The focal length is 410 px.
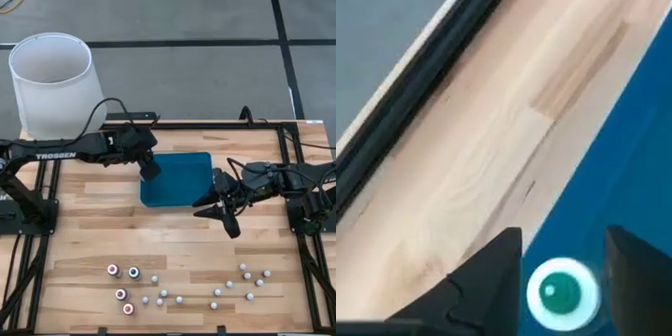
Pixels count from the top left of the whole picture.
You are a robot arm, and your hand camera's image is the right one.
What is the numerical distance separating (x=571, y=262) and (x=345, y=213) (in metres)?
0.204

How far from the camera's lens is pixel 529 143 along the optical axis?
0.281 m

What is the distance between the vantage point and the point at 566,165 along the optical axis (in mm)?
269

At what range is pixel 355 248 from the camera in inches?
11.42

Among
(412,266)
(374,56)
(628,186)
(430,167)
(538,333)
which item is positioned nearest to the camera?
(538,333)

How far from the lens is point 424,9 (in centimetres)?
153.3

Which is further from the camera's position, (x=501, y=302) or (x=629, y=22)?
(x=629, y=22)

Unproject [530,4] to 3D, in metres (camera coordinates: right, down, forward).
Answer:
(0.022, -0.128, 0.320)

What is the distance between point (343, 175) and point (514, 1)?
0.185 metres

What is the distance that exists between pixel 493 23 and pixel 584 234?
18.1 centimetres

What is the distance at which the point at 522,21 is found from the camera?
317 mm

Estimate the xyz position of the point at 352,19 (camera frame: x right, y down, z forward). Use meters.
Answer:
(-0.577, -0.570, 1.613)

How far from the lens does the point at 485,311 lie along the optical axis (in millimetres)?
63

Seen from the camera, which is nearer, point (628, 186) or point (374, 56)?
point (628, 186)

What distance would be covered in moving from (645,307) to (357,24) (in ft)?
5.680

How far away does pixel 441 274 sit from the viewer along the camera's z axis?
26.7 cm

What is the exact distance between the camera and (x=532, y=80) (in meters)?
0.297
